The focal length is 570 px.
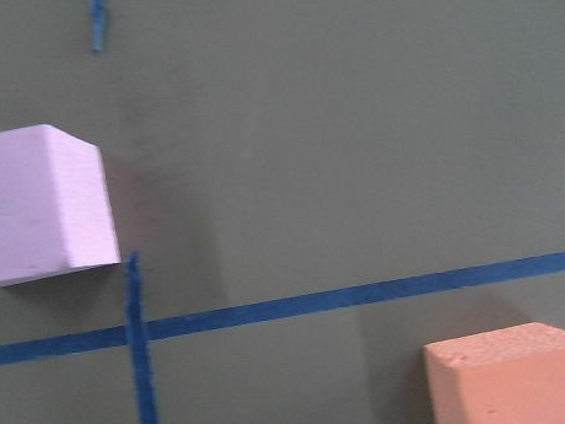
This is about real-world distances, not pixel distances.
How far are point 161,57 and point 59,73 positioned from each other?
5.2 centimetres

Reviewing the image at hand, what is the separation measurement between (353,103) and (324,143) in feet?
0.08

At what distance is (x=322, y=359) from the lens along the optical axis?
0.29m

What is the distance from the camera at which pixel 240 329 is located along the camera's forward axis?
0.29 meters

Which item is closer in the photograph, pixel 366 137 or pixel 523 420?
pixel 523 420

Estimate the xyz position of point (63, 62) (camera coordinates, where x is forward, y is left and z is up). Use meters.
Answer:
(0.300, 0.112, 0.076)

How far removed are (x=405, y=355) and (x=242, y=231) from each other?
0.10 meters

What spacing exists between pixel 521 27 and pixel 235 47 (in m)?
0.15

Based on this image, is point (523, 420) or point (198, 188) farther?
point (198, 188)

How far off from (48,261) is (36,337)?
3.07 inches

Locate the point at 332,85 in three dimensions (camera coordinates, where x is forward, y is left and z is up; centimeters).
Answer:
(29.5, -2.6, 6.5)

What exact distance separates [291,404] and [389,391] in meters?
0.05

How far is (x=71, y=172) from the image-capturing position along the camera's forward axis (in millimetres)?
255

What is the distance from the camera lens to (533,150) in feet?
0.95

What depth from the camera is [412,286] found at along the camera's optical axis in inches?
11.32

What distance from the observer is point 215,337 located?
0.29 meters

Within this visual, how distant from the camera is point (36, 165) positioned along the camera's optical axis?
23.7cm

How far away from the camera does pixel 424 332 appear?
0.29 metres

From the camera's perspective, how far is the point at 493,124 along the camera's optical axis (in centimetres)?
29.2

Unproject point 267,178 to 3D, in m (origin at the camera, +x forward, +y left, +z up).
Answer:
(0.294, 0.008, 0.017)
